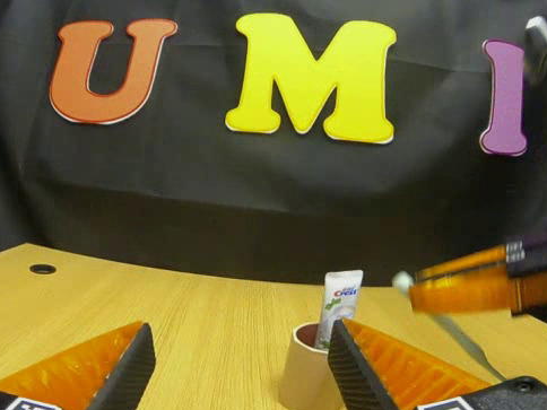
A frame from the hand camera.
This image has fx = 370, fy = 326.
The distance separating the worktop near (x=209, y=397) and the point at (x=203, y=217) is roughly 46.0 centimetres.
Seen from the camera, the point at (x=103, y=321) lies at a depth of 44.3 centimetres.
The point at (x=414, y=180) appears at a camera distance of 72.1 centimetres.
The distance from the camera to the point at (x=203, y=217) minus the distance to the worktop near (x=209, y=397) comes out to 40.8 centimetres.
The depth of the point at (x=500, y=102) is 69.3 centimetres.
From the lens, the point at (x=242, y=71) is about 70.3 centimetres away.
From the lens, the point at (x=301, y=81) is about 70.3 centimetres away.
